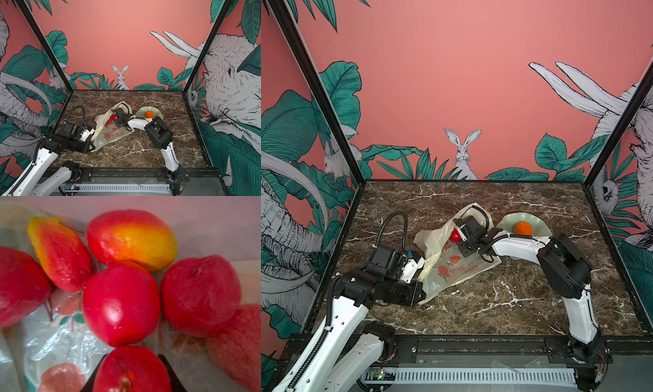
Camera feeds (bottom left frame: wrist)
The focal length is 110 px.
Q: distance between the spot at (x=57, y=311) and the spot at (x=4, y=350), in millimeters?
roughly 59 millimeters
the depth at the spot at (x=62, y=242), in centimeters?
roughly 9.6 centimeters
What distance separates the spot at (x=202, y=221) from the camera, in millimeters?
roughly 140 millimeters
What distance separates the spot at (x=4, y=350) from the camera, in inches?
roughly 4.3 inches
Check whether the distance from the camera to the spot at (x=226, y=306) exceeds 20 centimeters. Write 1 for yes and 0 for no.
0
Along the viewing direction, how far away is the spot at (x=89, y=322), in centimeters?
roughly 8.2 centimeters
